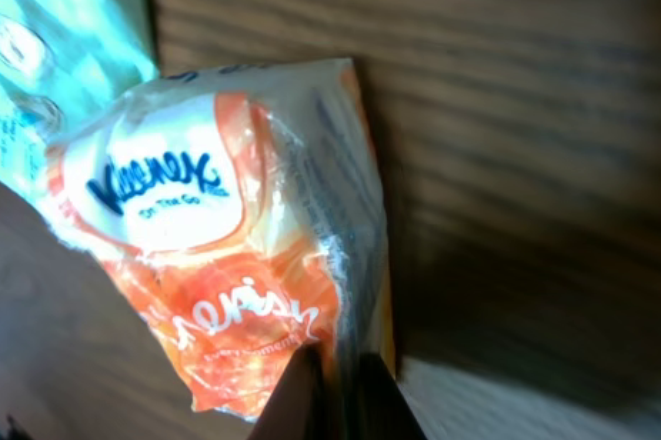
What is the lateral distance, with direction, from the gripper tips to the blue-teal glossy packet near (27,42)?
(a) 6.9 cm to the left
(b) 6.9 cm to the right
(a)
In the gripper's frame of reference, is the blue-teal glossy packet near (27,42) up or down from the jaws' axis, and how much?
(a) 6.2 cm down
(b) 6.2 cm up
(b)
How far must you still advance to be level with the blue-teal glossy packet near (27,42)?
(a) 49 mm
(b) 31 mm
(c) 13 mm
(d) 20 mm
(b)
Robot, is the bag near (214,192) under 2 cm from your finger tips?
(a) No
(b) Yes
(a)
